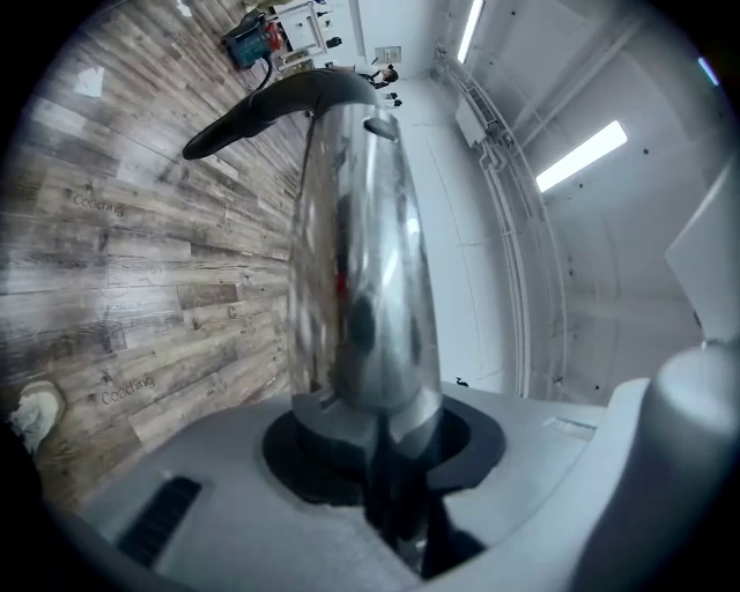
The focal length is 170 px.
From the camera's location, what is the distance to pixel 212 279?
669mm

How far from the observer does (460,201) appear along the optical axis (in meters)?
2.659

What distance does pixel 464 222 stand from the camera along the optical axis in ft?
8.802

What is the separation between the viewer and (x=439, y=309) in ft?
9.231

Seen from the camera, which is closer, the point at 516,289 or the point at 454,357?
the point at 516,289

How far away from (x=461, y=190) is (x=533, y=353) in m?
3.153

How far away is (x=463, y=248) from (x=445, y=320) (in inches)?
49.68

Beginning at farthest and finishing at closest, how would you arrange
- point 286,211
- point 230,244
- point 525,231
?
point 525,231 > point 286,211 > point 230,244

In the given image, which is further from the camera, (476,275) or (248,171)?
(476,275)

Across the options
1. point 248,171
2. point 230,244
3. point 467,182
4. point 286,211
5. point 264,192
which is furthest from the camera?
point 467,182

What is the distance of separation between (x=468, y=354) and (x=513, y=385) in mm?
1401

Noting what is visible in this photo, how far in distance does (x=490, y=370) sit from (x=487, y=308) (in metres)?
1.223

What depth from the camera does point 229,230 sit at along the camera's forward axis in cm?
80.9

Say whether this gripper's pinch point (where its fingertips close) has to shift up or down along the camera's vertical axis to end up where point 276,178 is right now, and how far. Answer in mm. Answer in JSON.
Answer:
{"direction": "up", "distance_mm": 1171}

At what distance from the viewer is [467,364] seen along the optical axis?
2.842m

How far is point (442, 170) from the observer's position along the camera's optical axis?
103.94 inches

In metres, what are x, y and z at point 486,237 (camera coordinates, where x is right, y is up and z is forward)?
(1.903, 0.988, 2.671)

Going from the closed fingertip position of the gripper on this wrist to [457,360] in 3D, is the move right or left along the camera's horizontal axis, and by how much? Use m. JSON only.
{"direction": "right", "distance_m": 1.432}

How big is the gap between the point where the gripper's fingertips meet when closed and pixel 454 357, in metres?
3.248

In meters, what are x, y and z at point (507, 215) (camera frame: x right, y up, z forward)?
(1.927, 1.166, 2.106)

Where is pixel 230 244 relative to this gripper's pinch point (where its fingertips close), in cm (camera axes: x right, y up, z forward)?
(-83.4, 33.9, 70.1)

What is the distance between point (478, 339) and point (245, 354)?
10.644ft

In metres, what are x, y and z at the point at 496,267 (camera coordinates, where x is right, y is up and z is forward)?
(2.097, 0.470, 2.693)

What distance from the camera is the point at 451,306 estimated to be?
2800 millimetres

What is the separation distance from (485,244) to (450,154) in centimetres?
181.5

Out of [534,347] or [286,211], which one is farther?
[534,347]

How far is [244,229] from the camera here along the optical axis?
93.7 centimetres
